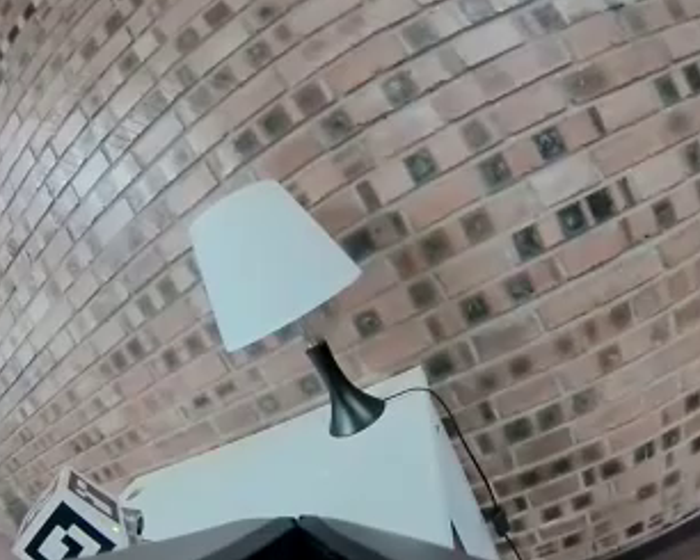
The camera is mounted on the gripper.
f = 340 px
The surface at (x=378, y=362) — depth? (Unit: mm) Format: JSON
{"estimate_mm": 600}
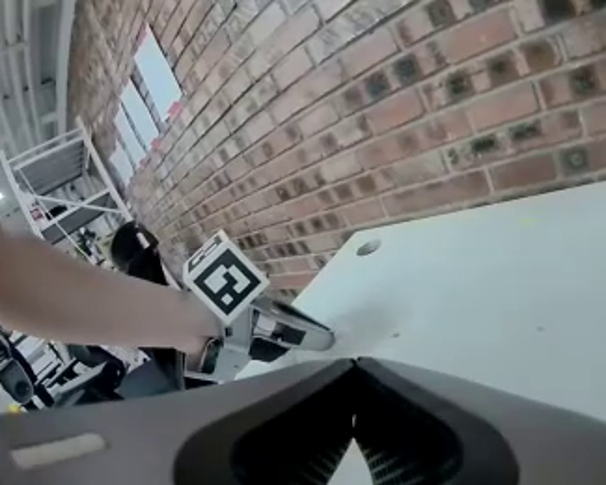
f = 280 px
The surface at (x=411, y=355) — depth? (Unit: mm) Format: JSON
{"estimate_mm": 287}
